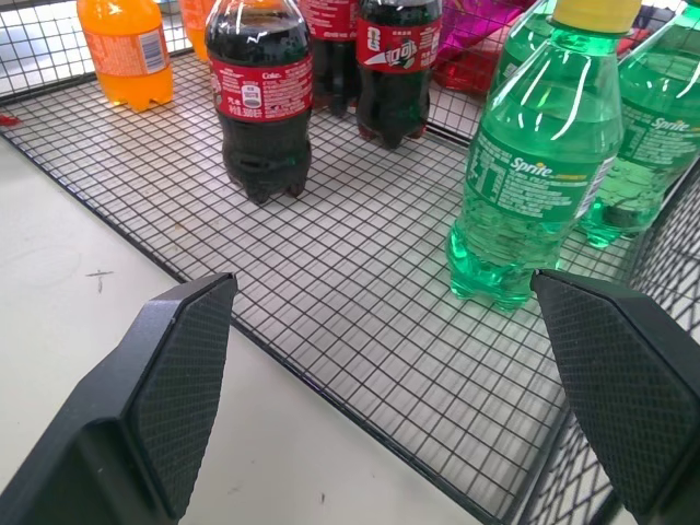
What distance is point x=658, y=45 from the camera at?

9.0 inches

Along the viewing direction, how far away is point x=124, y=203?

11.8 inches

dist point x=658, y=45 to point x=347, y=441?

10.3 inches

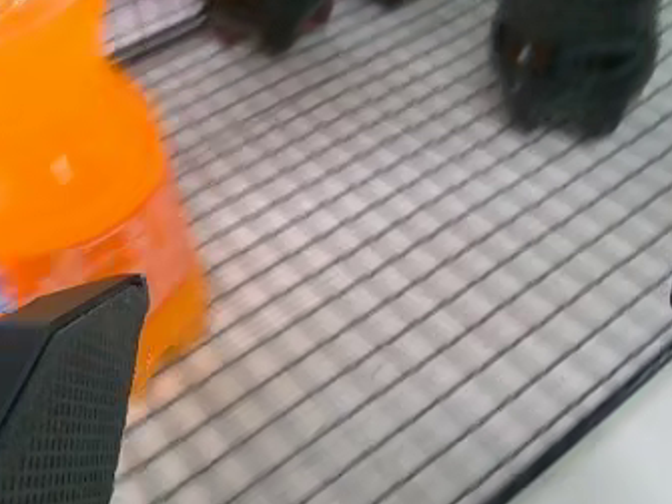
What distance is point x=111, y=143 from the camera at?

7.2 inches

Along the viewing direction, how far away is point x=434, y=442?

8.3 inches

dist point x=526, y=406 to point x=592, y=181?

3.7 inches

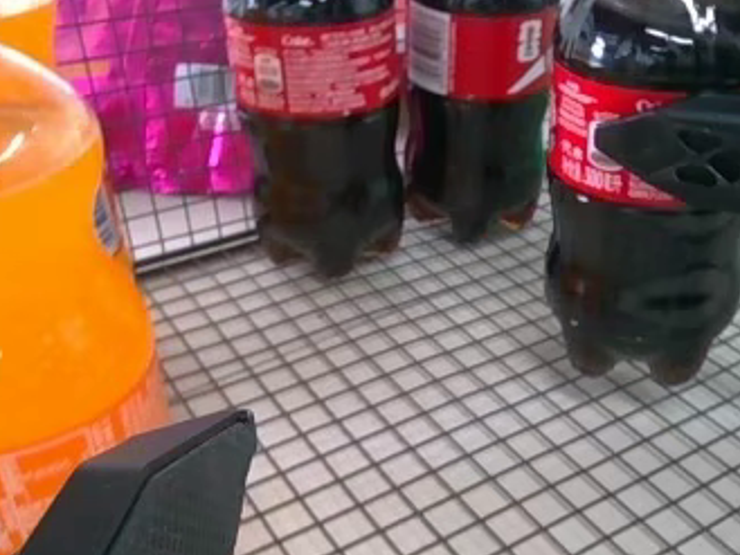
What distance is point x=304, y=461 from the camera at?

10.6 inches

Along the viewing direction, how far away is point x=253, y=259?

14.8 inches

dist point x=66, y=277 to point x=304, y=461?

4.4 inches

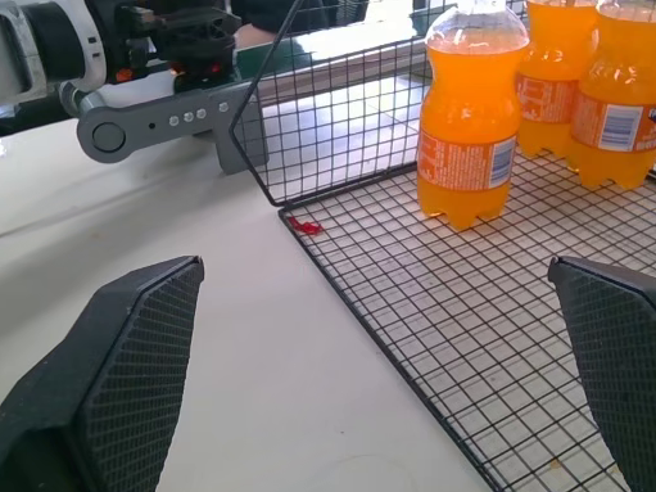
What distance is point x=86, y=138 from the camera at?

14.2 inches

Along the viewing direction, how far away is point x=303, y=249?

13.3 inches

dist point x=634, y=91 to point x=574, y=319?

11.7 inches

